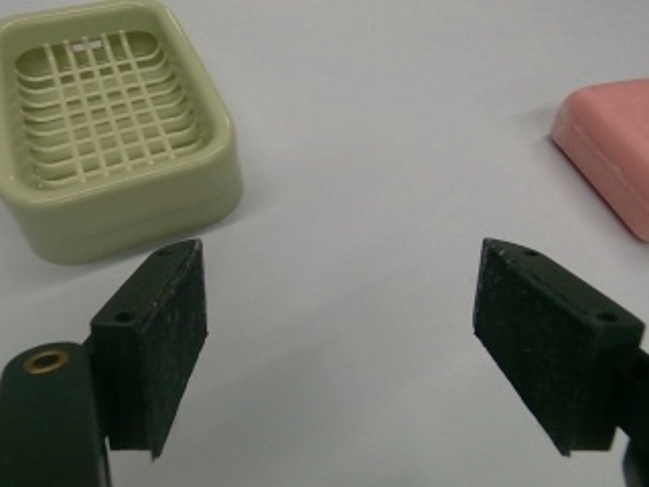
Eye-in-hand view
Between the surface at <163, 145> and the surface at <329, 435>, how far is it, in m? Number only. 0.131
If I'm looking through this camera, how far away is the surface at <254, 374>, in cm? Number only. 14.6
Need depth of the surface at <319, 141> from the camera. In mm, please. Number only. 213
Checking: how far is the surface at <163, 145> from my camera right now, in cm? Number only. 18.2
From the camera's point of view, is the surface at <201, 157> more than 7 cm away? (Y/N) Y
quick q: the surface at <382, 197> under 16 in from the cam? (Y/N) Y
